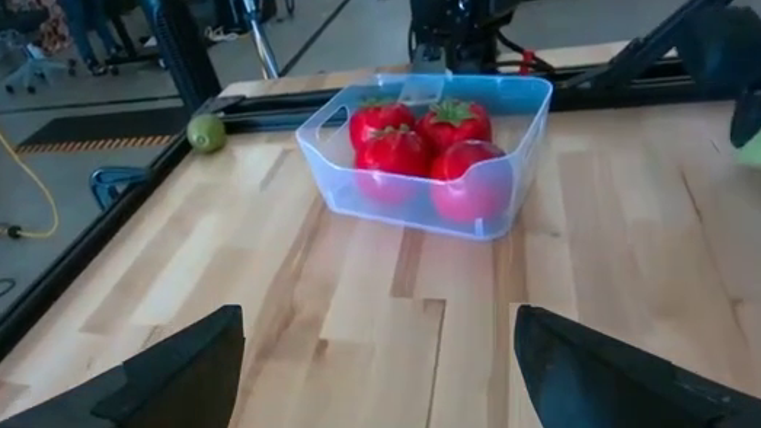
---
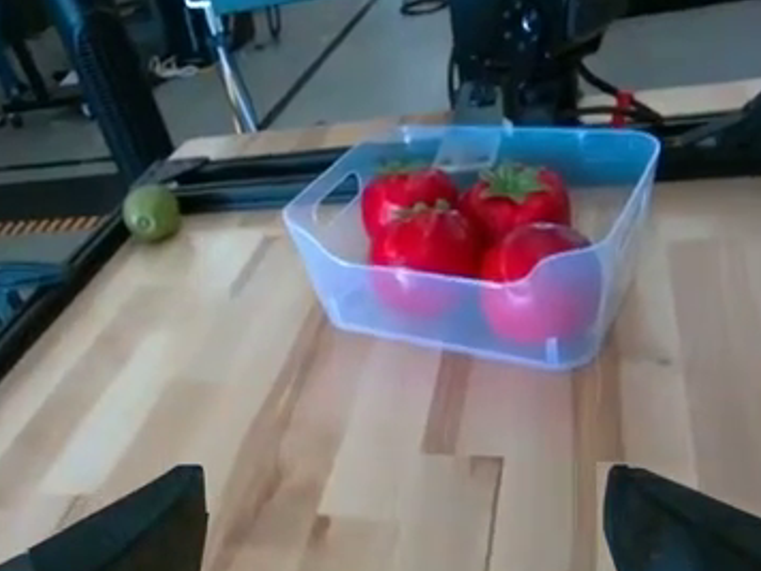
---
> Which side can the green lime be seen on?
left
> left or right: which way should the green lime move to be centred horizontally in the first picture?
right
